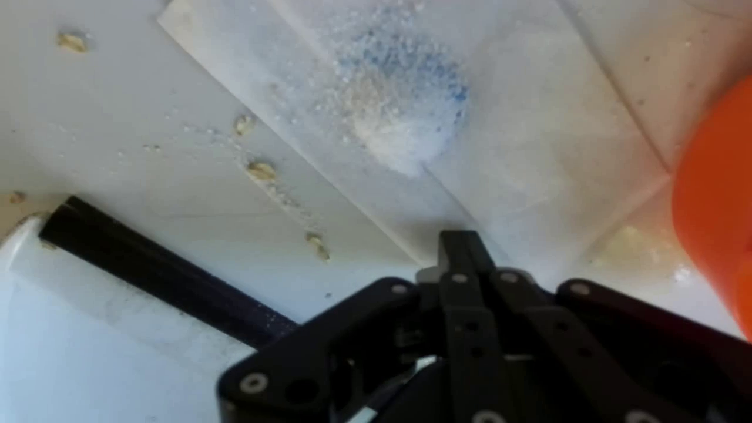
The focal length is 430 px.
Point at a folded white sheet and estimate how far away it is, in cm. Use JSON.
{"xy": [529, 170], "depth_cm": 16.5}
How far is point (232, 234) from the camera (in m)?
0.171
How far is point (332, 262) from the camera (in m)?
0.179
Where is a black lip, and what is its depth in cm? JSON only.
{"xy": [165, 274], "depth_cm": 17.1}
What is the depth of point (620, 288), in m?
0.193
